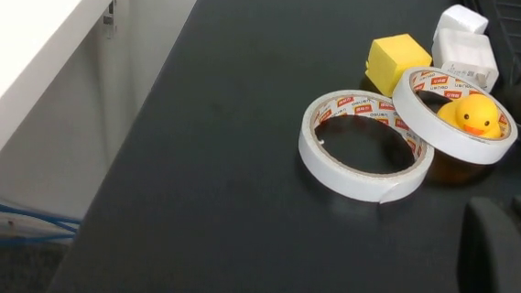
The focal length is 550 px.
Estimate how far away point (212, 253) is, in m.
0.32
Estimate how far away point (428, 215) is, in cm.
36.9
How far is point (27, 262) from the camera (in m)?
1.27
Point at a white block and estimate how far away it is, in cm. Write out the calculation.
Position in the image: (461, 53)
Opposite edges: (435, 38), (497, 69)
Span in pixels = √((497 - 435)² + (69 - 38)²) = 69 px
Real span ≈ 6.2 cm
Depth = focal length × real span / span in pixels = 550 × 6.2 / 69 = 49.4 cm
